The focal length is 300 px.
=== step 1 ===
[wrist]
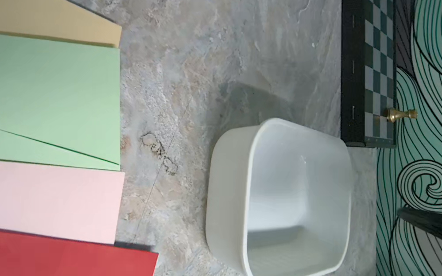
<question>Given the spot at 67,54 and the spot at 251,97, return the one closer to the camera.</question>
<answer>the spot at 67,54</answer>
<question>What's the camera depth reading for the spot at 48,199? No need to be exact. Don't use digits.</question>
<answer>eight inches</answer>
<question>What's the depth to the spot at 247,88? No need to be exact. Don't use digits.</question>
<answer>sixteen inches</answer>
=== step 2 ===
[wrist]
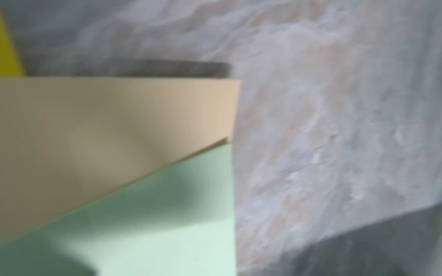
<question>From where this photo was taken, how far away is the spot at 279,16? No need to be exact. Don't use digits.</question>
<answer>four inches</answer>
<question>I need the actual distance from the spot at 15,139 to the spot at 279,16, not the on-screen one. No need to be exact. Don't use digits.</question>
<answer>four inches</answer>
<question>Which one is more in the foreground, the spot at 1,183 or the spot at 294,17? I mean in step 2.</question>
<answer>the spot at 1,183</answer>
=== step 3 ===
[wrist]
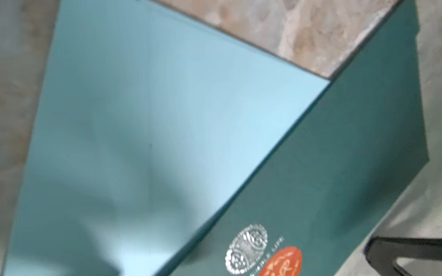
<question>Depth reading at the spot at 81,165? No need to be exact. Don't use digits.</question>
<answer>three inches</answer>
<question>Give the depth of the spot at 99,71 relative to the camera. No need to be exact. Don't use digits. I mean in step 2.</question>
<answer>three inches</answer>
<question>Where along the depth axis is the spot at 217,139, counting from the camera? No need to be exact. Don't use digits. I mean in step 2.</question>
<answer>four inches</answer>
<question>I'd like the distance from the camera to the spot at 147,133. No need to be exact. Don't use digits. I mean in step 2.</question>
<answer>four inches</answer>
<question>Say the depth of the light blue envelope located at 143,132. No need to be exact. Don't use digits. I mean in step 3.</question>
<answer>three inches</answer>
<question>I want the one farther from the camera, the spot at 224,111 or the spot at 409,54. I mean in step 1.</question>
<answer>the spot at 409,54</answer>
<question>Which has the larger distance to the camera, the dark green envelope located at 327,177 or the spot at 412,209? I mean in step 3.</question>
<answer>the spot at 412,209</answer>
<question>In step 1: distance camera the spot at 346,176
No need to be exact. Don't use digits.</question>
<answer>eighteen inches</answer>
